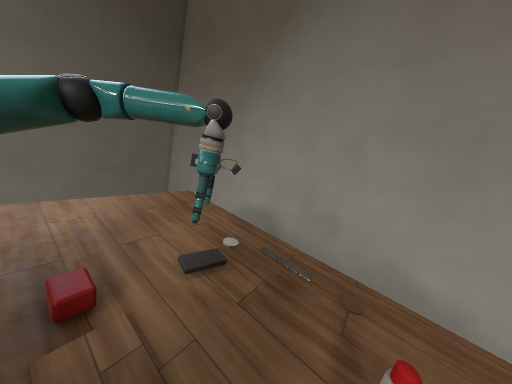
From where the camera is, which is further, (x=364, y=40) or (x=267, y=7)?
(x=267, y=7)

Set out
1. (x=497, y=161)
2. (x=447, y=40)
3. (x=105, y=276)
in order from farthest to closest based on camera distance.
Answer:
(x=447, y=40) → (x=497, y=161) → (x=105, y=276)

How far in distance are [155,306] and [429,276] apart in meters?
1.52

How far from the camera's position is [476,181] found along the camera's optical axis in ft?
3.27

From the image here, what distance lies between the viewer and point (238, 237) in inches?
29.59

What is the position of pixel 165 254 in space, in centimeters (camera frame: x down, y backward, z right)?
(19.0, -55.7, -27.5)

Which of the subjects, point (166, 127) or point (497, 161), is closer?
point (497, 161)

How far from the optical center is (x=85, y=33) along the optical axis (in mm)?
1714

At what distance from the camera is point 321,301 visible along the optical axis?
1.687 ft

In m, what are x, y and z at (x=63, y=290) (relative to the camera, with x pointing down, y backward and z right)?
(0.179, -0.332, -0.349)

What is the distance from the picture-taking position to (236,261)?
1.970 feet

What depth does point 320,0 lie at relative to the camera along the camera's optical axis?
1.39 metres

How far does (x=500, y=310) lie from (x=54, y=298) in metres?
1.84

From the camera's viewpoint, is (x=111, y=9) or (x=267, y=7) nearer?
(x=267, y=7)

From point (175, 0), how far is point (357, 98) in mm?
2482

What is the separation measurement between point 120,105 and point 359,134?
1388 millimetres

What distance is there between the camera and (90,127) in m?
1.95

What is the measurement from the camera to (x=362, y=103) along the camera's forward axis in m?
1.28

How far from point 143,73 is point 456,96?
282.6 cm

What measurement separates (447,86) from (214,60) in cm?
207.4

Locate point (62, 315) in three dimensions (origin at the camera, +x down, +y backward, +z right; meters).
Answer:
(0.217, -0.322, -0.340)

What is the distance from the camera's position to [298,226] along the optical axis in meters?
1.63

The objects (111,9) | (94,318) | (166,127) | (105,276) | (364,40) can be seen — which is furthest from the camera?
(166,127)
